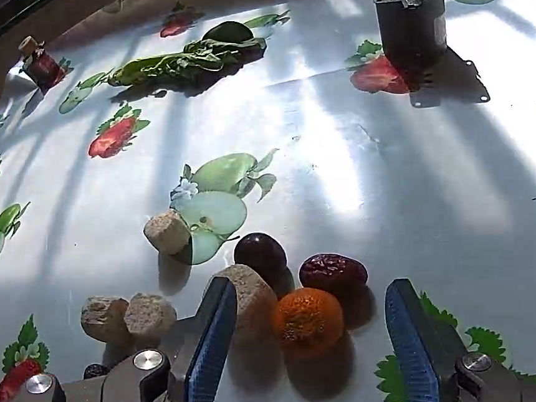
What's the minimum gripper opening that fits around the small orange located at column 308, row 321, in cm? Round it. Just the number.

3

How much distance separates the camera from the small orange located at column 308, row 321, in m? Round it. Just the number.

0.15

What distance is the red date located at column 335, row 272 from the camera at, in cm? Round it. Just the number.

17

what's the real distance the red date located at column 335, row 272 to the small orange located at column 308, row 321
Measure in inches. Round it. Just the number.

1

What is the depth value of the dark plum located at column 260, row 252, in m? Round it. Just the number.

0.19

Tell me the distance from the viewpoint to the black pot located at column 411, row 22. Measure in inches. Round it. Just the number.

11

